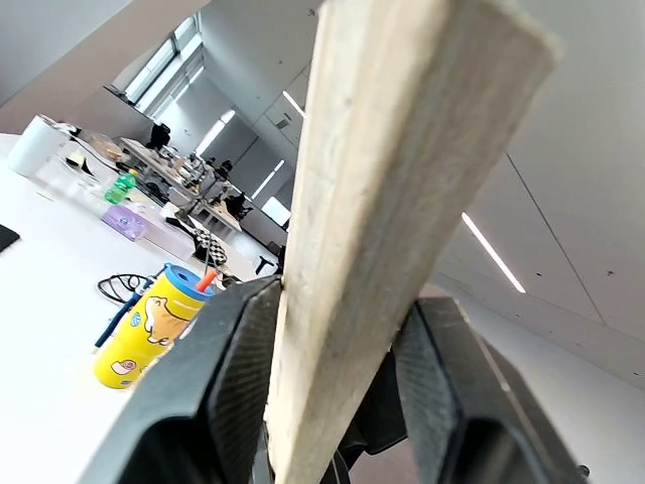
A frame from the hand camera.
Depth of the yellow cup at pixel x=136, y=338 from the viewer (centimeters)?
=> 48.8
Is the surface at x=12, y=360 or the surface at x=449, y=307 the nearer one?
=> surface at x=449, y=307
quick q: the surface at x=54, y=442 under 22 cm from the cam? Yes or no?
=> No.
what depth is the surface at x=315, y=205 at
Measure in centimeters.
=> 7.1
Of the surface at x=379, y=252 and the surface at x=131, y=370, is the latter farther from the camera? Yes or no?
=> Yes.
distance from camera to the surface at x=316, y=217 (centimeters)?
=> 7.1
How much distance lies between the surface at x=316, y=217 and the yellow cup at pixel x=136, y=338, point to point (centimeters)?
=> 53.2
